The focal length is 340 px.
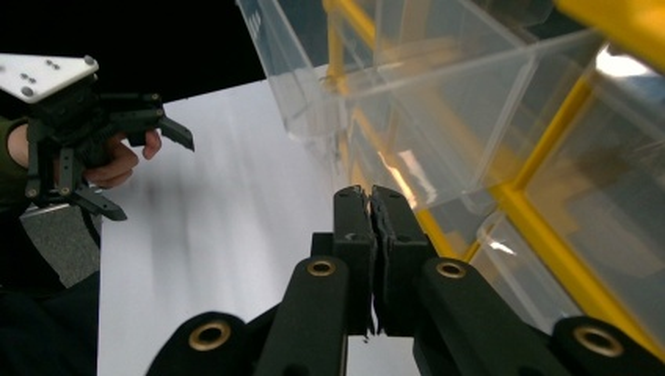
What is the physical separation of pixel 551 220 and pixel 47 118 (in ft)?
1.226

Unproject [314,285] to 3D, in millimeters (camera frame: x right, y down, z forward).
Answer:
(-3, 18, 64)

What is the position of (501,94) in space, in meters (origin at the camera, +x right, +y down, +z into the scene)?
(0.058, -0.032, 0.116)

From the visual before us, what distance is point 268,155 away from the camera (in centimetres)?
48.0

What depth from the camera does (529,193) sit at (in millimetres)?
162

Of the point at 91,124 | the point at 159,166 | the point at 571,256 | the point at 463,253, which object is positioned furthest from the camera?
the point at 159,166

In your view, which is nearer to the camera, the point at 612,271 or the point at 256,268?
the point at 612,271

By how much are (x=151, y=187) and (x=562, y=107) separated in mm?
464

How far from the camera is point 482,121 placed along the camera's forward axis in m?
0.127

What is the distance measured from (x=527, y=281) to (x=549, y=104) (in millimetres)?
87

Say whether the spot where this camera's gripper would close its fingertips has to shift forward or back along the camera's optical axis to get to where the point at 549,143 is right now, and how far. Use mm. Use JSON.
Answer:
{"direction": "forward", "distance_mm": 27}

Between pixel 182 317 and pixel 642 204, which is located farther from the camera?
pixel 182 317

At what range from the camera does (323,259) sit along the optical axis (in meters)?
0.073

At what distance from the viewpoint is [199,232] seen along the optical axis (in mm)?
410

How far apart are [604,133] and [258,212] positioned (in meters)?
0.363

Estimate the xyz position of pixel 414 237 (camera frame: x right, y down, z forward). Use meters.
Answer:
(0.019, 0.011, 0.078)

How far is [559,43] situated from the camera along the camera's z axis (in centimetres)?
10.2

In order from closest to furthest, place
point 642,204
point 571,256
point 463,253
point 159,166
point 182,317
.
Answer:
1. point 642,204
2. point 571,256
3. point 463,253
4. point 182,317
5. point 159,166

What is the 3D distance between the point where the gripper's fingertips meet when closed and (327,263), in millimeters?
43

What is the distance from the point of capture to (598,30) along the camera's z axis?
0.103 m

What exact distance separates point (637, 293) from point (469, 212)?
9.4cm

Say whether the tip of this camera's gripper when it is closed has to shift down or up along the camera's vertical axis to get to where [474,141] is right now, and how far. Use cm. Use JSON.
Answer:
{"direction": "up", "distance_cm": 2.5}

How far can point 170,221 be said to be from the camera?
421mm

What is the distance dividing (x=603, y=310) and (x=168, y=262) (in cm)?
39.0

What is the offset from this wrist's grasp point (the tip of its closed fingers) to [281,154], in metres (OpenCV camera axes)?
(-0.080, -0.054, 0.370)

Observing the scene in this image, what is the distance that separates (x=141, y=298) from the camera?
36.4cm

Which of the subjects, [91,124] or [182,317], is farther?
[182,317]
